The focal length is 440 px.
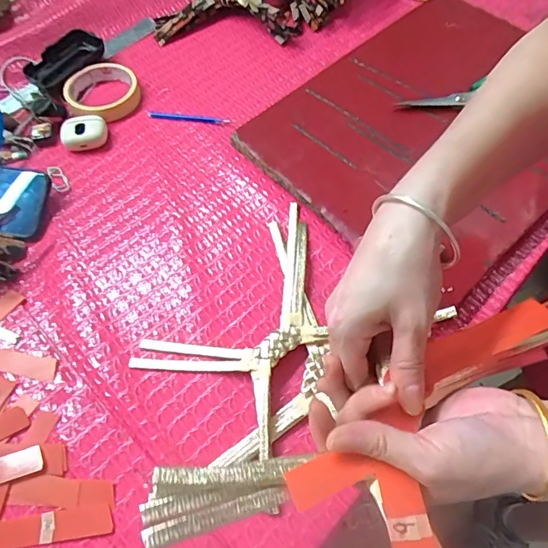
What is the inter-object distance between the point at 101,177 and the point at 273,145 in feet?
0.668

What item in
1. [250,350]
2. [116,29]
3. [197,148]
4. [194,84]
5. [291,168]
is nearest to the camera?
[250,350]

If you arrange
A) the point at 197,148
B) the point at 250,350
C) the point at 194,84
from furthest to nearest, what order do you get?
the point at 194,84, the point at 197,148, the point at 250,350

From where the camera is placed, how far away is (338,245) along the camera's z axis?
452 mm

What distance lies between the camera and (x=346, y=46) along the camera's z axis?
2.002ft

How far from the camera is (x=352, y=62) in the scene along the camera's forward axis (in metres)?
0.553

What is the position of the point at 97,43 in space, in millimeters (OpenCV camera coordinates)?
(-245, -319, 612)

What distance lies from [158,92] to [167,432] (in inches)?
16.80

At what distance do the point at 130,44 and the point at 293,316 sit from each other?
491mm

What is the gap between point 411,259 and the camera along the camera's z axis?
0.758ft

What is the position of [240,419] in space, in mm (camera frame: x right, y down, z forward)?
(-28, 123, 373)

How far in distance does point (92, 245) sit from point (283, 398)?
0.259 m

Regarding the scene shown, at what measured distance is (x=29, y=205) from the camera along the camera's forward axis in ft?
1.551

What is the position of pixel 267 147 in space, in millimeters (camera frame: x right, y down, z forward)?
(-7, -140, 491)

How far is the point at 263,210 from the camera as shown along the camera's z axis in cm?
47.9

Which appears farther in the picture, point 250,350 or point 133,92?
point 133,92

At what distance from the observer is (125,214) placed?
48.9cm

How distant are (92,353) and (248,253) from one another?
0.176 metres

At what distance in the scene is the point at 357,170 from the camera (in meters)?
0.475

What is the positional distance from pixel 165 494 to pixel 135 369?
19.5 centimetres

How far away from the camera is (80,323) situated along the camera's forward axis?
16.54 inches

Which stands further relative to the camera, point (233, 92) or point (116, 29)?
point (116, 29)

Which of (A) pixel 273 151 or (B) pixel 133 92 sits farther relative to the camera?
(B) pixel 133 92
